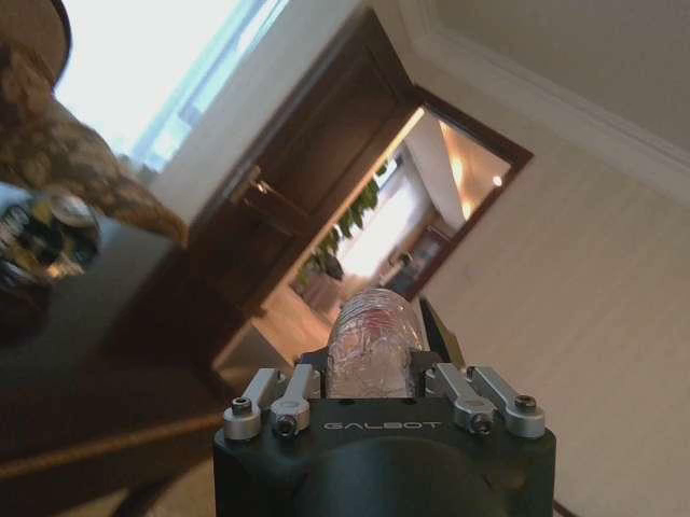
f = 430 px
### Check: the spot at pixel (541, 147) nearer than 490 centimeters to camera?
Yes

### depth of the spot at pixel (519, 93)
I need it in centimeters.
That's 261.1 centimeters.

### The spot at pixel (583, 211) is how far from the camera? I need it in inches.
It's 94.2 inches away.

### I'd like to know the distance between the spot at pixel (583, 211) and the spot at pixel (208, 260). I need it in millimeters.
Looks like 2145 millimeters.

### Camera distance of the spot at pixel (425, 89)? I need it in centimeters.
Somewhere near 280.6 centimeters.

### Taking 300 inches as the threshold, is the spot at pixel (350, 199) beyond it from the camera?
No

